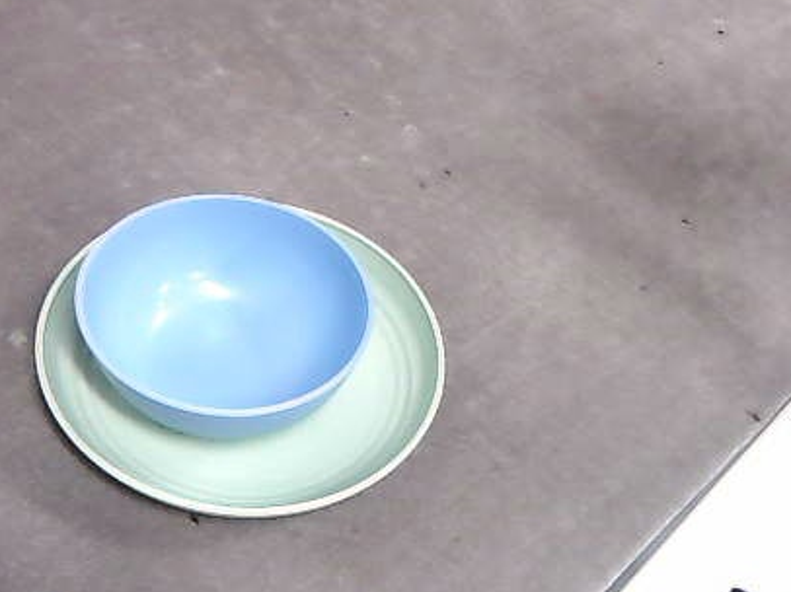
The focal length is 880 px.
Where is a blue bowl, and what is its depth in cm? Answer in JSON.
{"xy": [223, 312], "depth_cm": 47.2}
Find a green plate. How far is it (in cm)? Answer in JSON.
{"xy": [328, 458], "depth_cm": 43.7}
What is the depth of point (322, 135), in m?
0.585
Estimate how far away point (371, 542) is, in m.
0.420
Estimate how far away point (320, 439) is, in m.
0.441
